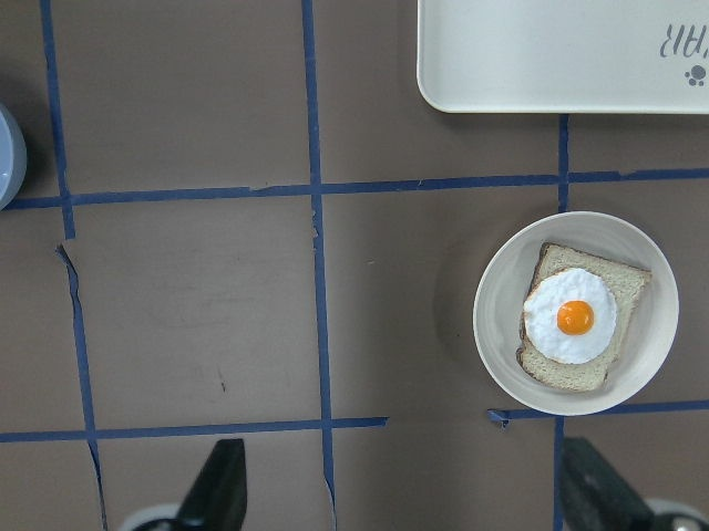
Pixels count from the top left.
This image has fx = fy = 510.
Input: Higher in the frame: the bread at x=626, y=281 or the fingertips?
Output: the bread at x=626, y=281
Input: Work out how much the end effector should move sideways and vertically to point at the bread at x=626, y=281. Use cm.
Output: right: 24.7 and up: 0.8
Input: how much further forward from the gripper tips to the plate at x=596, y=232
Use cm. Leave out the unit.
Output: 34.0
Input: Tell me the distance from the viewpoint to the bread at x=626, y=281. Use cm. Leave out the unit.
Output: 49.4
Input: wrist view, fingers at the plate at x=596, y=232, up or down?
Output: up
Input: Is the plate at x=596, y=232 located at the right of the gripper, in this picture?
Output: yes
